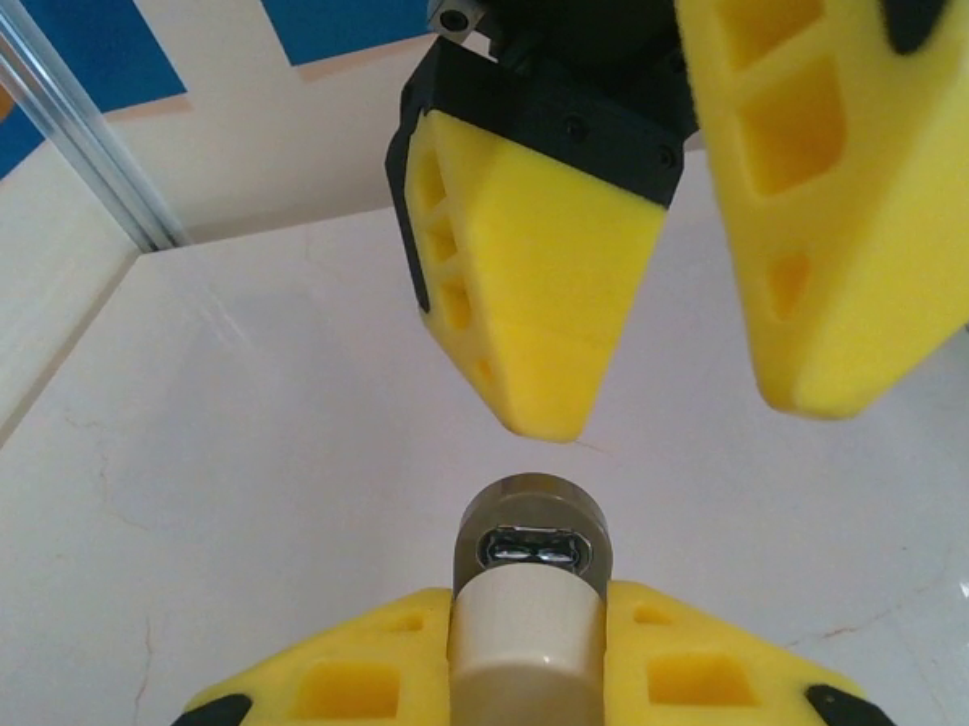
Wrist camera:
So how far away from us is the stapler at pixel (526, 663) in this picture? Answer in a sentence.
The stapler at pixel (526, 663) has a depth from the camera of 72 millimetres.

